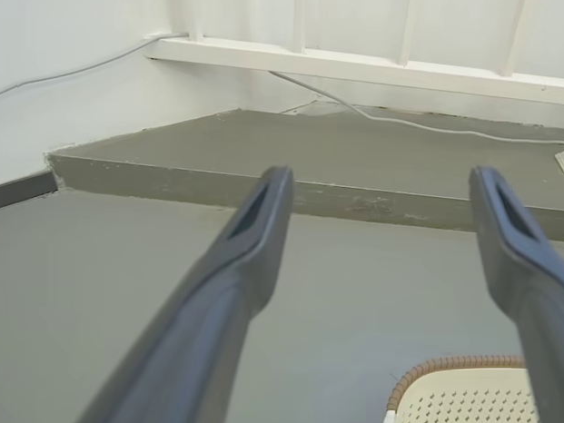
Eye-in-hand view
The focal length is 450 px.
**If I'm looking through this camera, how far away is the spot at x=441, y=233? No need to be exact. Answer in a sentence.**
The spot at x=441, y=233 lies at roughly 32 inches from the camera.

**If I'm looking through this camera, how far away is the spot at x=417, y=85? No need to be exact. Answer in a sentence.**
The spot at x=417, y=85 lies at roughly 30 inches from the camera.

**If I'm looking through this camera, how far away is the spot at x=25, y=63? No need to be exact. Answer in a sentence.**
The spot at x=25, y=63 lies at roughly 30 inches from the camera.

**If I'm looking through this camera, how far away is the spot at x=465, y=274? No need to be exact. Answer in a sentence.**
The spot at x=465, y=274 lies at roughly 29 inches from the camera.

**If I'm looking through this camera, how far away is the spot at x=267, y=226? No need to be exact. Answer in a sentence.**
The spot at x=267, y=226 lies at roughly 4 inches from the camera.

**If I'm looking through this camera, how far away is the spot at x=181, y=119? No need to be exact. Answer in a sentence.**
The spot at x=181, y=119 lies at roughly 38 inches from the camera.

